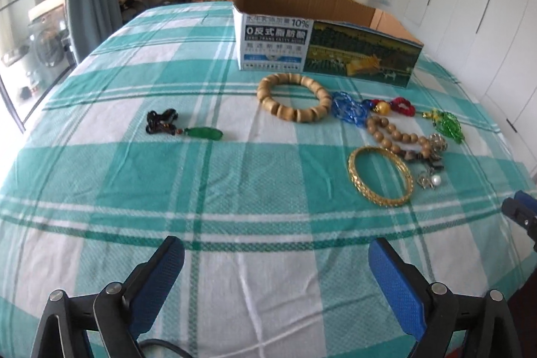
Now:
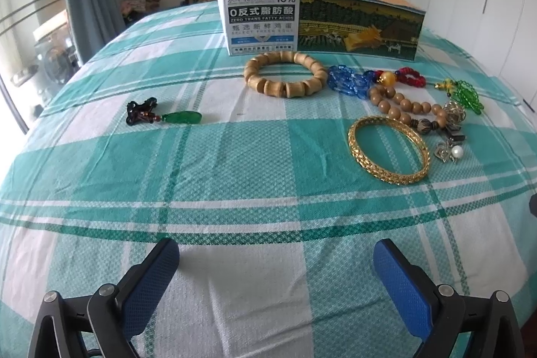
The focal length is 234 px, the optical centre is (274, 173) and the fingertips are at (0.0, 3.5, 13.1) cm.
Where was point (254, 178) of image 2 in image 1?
[273, 197]
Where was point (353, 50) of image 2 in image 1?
[353, 75]
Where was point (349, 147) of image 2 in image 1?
[349, 173]
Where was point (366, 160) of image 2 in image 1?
[363, 186]
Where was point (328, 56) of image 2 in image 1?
[330, 80]
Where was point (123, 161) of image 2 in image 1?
[148, 172]
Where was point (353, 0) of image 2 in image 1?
[361, 31]
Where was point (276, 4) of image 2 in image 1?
[291, 28]
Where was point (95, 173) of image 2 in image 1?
[118, 181]
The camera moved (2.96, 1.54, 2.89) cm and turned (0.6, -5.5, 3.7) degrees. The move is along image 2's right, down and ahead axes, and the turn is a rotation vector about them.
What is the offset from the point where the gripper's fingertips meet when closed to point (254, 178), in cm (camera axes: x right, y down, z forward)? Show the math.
In image 1: (273, 197)
Lens distortion: small
With the camera's turn undone = (273, 197) rotated by (-0.6, 5.5, -3.7) degrees = (297, 199)
Parallax in x = 297 - 254 = 43 px
Pixels from centre = 297 - 274 = 23 px
Depth = (focal length * move right - pixels from centre * move ahead) / parallax = (234 * 2.96 - 23 * 2.89) / 43 = (692.64 - 66.47) / 43 = 626.17 / 43 = 14.6 cm
Right of the camera = (x - centre x) * depth / focal length = (254 - 274) * 14.6 / 234 = -1.2 cm
Down from the camera = (y - centre y) * depth / focal length = (178 - 173) * 14.6 / 234 = 0.3 cm
Offset = (right, down, depth) - fingertips = (-1.2, 0.3, 14.6) - (0.0, 3.5, 13.1) = (-1.2, -3.2, 1.5) cm
Between the fingers? no
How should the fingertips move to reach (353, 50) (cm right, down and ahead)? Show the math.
In image 1: (353, 75)
Lens distortion: too large to triangulate
Estimated depth ≈ 26.6 cm
Right of the camera ≈ 10.4 cm
Down from the camera ≈ -16.3 cm
Offset = (right, down, depth) - fingertips = (10.4, -16.3, 26.6) - (0.0, 3.5, 13.1) = (10.4, -19.8, 13.5) cm
Between the fingers? no
